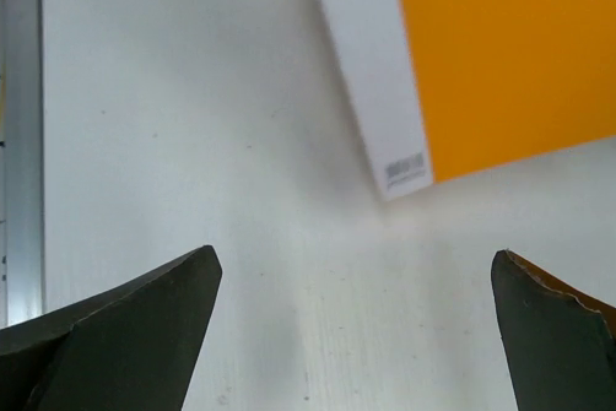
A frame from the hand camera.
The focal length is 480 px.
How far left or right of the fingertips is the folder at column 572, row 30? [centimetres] 10.6 to the right
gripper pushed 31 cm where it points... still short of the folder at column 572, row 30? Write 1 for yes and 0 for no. 0
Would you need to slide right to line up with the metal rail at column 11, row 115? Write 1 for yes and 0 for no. 0
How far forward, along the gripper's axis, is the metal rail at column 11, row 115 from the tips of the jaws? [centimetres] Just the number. 17.5
